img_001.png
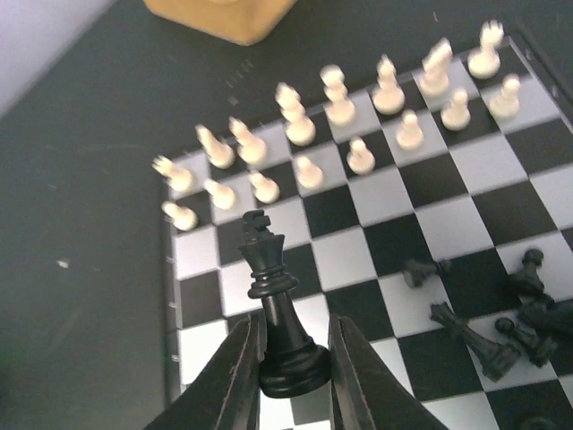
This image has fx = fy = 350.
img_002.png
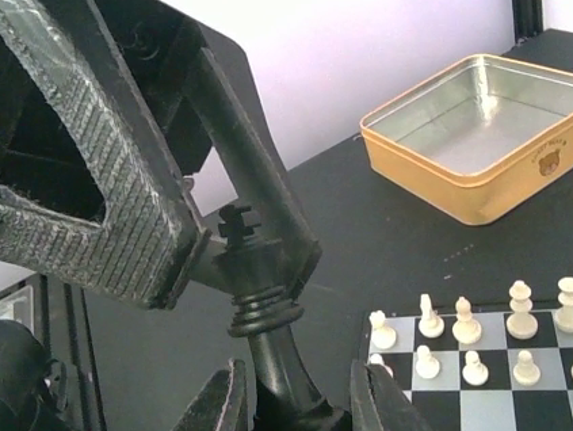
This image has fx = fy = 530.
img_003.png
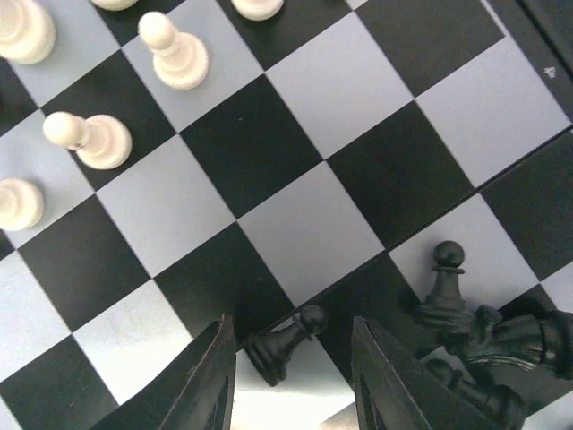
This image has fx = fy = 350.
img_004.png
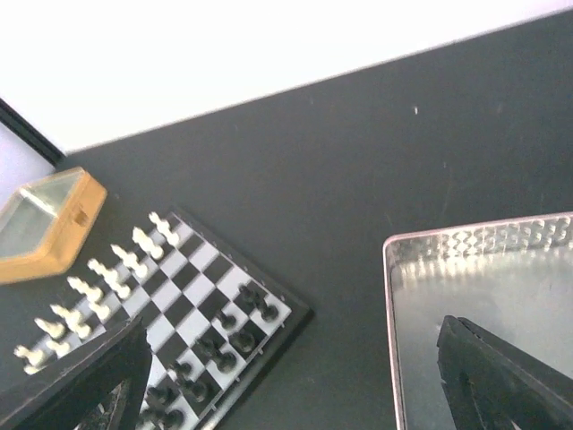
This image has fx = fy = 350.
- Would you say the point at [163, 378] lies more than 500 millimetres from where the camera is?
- No
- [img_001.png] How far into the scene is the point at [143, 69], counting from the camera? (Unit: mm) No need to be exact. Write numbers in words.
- Three hundred sixty-two millimetres
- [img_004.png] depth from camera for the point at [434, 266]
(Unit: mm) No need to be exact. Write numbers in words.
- Three hundred twenty-nine millimetres
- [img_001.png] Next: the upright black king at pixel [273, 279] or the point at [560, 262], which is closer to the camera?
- The upright black king at pixel [273, 279]
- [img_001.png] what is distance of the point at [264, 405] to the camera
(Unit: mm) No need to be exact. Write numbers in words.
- One hundred eighty-nine millimetres
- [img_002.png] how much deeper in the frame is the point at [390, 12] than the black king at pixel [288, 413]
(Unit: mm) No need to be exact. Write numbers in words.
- Six hundred twenty-four millimetres
